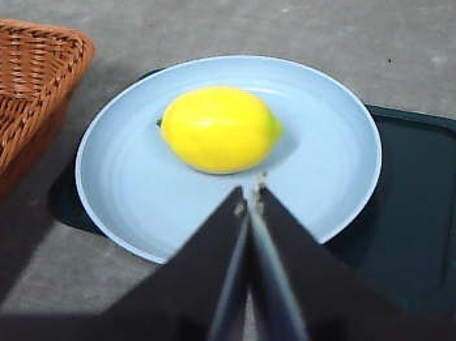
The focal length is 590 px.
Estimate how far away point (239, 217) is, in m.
0.11
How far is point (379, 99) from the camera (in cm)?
45.8
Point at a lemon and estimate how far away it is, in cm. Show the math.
Pixel: (220, 131)
Edges: (184, 93), (256, 165)
Size in pixels = √((256 − 184)² + (165 − 93)²) = 102 px
Physical size ≈ 6.5 cm
Depth = focal length × physical size / size in pixels = 590 × 6.5 / 102 = 37.6 cm
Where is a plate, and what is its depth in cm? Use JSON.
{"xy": [331, 156], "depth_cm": 39.7}
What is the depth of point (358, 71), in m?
0.49
